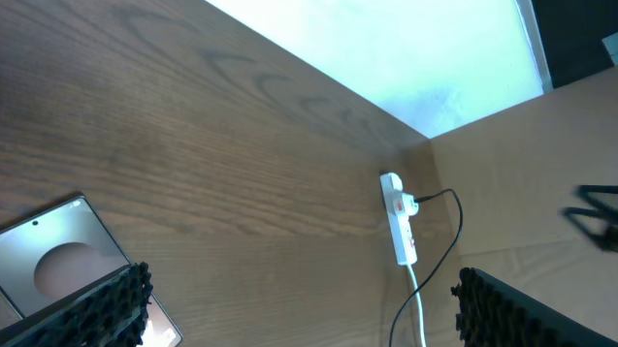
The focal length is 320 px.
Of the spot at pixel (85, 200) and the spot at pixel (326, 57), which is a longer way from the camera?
The spot at pixel (326, 57)
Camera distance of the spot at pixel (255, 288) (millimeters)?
About 391 mm
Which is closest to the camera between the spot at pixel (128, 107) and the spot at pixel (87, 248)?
The spot at pixel (87, 248)
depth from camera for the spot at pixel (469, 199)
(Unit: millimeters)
About 1012 mm
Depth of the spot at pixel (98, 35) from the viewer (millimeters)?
About 338 mm
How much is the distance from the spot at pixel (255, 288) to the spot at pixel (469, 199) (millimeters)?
About 855 mm
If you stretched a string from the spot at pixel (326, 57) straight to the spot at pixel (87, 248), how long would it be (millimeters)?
About 537 mm
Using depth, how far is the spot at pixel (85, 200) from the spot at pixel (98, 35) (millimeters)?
About 185 mm
